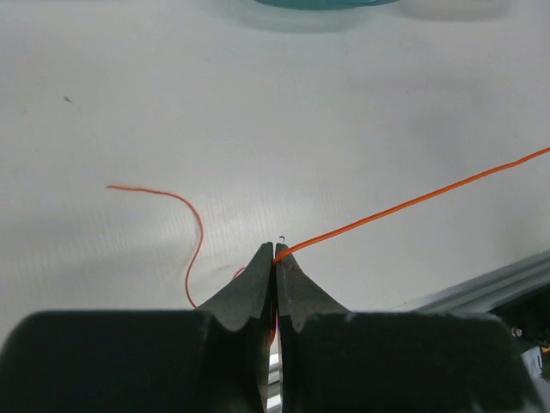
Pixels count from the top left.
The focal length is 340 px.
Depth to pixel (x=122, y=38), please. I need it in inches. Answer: Looks like 12.2 in.
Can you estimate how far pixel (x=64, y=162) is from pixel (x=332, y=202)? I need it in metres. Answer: It's about 0.262 m.
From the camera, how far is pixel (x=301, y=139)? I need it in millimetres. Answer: Close to 370 mm.
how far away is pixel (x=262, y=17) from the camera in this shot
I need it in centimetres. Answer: Its depth is about 36.4 cm.
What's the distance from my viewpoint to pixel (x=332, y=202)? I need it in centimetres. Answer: 37.8 cm, roughly.
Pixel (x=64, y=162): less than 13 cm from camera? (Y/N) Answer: N.
